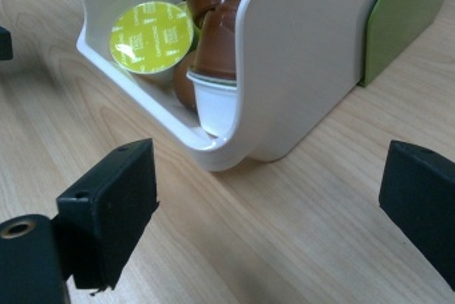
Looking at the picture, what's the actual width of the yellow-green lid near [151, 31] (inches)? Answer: I'd put it at 2.0 inches.
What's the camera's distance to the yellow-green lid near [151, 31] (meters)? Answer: Approximately 0.182 meters.
